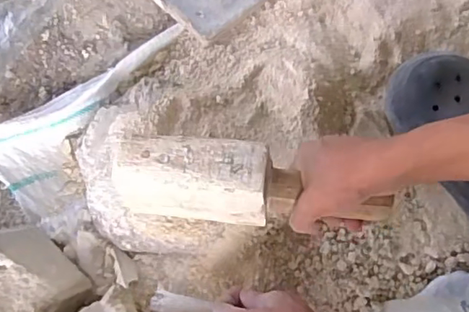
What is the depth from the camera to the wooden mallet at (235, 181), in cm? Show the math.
Edges: (110, 174), (393, 197)
True size across the line of sight ≈ 26.0 cm
Size in pixels = √((393 − 110)² + (197 − 174)²) = 284 px
Focal length ≈ 550 px
Depth = focal length × true size ÷ size in pixels = 550 × 26.0 ÷ 284 = 50.4 cm
